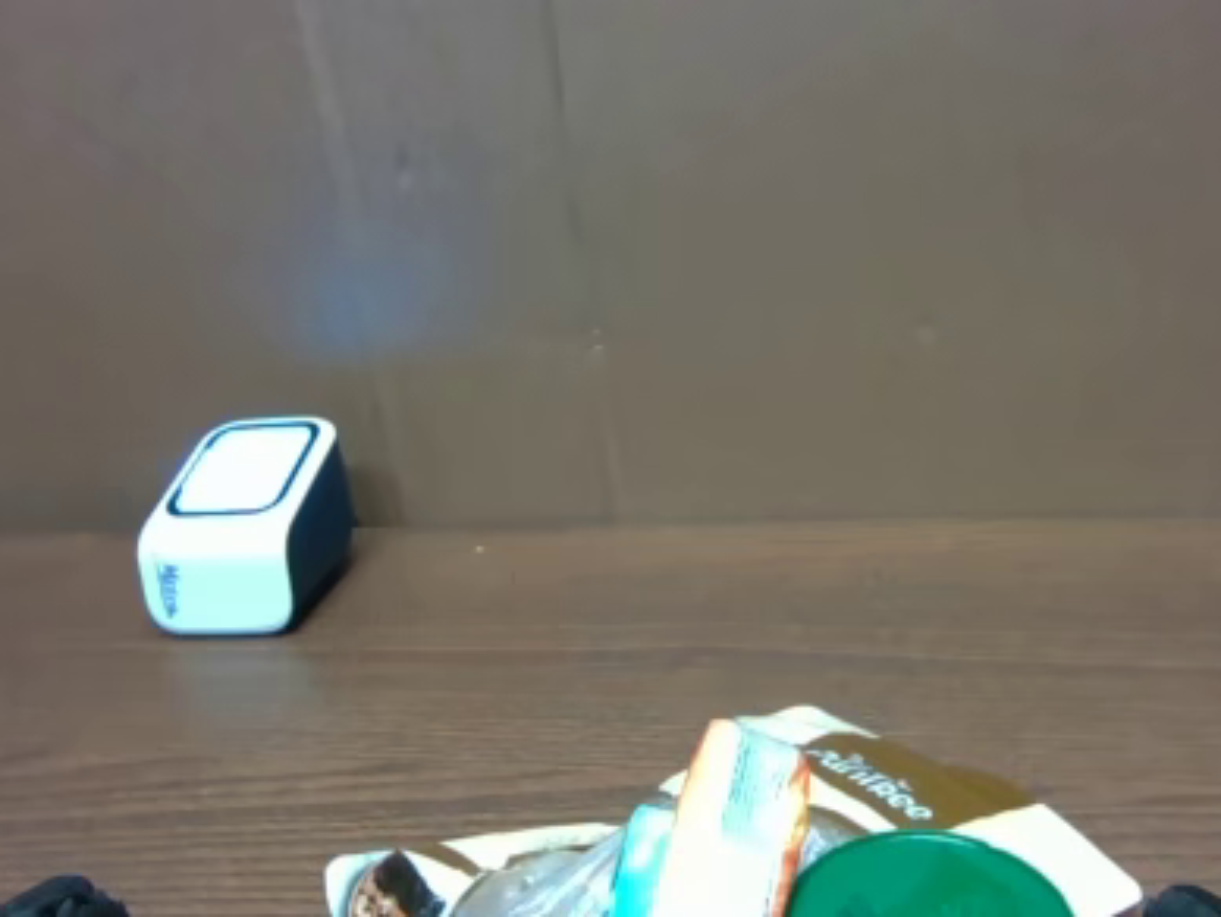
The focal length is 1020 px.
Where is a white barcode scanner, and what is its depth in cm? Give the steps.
Location: (243, 544)
Edge pixels: (145, 526), (353, 526)
Apparent span = 353 − 145 = 208 px
Actual span ≈ 11.4 cm
Distance = focal length × actual span / apparent span = 1020 × 11.4 / 208 = 55.9 cm
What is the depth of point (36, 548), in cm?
72.4
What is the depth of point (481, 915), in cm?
30.8
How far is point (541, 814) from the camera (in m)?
0.400
